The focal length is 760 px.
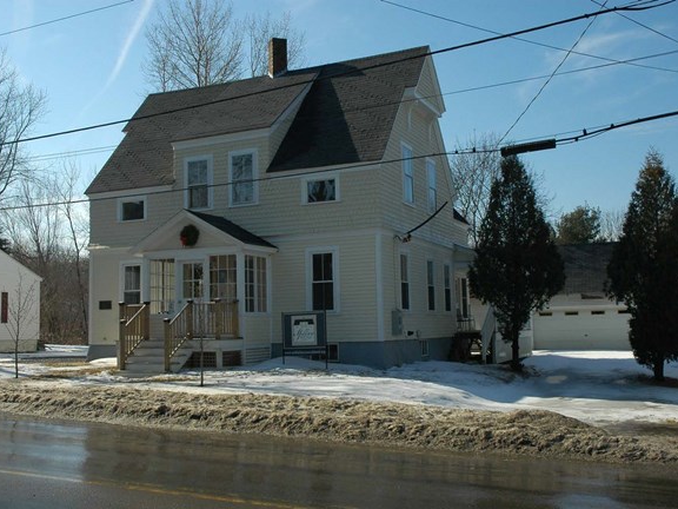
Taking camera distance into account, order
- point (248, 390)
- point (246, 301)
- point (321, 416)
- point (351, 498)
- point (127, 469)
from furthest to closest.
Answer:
1. point (246, 301)
2. point (248, 390)
3. point (321, 416)
4. point (127, 469)
5. point (351, 498)

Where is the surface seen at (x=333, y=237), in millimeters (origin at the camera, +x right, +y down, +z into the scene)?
(-160, -513, 22703)

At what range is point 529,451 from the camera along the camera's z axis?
10787 mm

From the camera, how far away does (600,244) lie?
3989 cm

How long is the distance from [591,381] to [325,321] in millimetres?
7906

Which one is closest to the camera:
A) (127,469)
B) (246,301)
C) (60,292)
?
(127,469)

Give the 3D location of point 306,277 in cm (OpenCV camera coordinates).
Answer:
(-98, 70, 2296)

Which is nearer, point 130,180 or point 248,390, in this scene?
point 248,390

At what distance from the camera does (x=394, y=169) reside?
23655 mm

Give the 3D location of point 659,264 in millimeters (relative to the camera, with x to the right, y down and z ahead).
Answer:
(8894, 277, 21039)

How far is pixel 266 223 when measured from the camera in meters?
23.8

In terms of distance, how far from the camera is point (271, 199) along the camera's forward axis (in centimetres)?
2381

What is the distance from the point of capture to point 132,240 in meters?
25.7

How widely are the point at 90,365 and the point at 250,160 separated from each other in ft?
26.9

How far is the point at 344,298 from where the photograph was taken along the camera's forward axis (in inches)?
884

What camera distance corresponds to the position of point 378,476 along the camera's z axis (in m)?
8.81

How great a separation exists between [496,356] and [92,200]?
595 inches

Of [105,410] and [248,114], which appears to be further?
[248,114]

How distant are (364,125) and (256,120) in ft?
11.6

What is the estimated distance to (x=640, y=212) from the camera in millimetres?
21709

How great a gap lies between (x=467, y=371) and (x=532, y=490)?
13719 millimetres

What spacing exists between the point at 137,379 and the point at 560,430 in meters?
11.1
